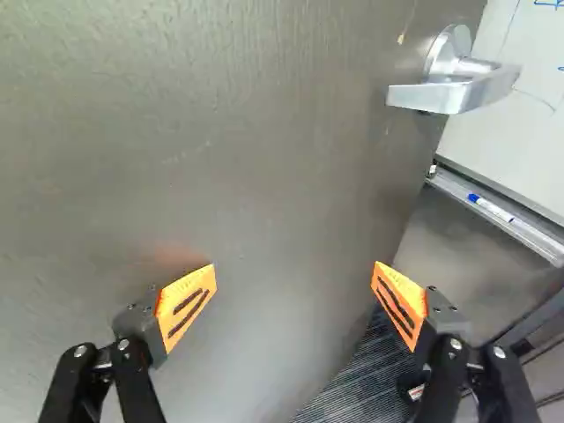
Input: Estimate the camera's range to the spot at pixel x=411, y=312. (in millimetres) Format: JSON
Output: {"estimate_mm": 126}
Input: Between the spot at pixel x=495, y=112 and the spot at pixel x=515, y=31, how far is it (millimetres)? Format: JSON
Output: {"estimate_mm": 172}
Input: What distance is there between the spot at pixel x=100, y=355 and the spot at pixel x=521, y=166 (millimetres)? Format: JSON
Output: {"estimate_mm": 788}
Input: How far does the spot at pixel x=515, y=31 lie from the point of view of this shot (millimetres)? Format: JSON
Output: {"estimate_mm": 439}
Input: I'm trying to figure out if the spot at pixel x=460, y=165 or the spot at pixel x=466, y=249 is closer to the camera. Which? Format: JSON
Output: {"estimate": "spot at pixel x=460, y=165"}
